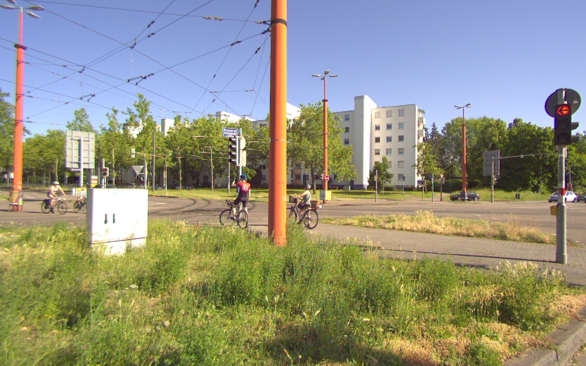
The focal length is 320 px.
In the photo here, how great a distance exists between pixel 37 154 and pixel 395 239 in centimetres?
8524

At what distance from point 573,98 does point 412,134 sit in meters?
66.6

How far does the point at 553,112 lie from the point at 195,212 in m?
16.8

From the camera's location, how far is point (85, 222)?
262 inches

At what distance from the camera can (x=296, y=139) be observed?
180 feet

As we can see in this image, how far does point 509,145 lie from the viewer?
5747 centimetres

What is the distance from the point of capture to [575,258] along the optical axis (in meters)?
6.78

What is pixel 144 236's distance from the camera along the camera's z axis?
8975 mm

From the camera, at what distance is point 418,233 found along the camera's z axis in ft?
32.8

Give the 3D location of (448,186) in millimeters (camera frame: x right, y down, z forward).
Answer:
(31283, 691, 63547)

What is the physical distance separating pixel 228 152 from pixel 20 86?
17165 millimetres

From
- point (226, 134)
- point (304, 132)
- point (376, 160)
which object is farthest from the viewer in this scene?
point (376, 160)

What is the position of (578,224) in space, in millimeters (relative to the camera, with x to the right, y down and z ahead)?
(11261, 1577, 12400)

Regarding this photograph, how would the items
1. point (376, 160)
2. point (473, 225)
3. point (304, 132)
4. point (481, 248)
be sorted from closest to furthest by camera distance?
point (481, 248) → point (473, 225) → point (304, 132) → point (376, 160)

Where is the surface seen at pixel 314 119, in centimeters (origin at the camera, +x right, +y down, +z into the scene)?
(405, -1167, 6044)

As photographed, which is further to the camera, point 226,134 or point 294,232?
point 226,134

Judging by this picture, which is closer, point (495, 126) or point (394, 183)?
point (394, 183)

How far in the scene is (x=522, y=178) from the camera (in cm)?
5821

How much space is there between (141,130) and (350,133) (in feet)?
154

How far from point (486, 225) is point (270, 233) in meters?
7.32

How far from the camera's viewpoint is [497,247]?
25.8 feet

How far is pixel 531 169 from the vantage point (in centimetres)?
5831

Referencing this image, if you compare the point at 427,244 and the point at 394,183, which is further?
the point at 394,183
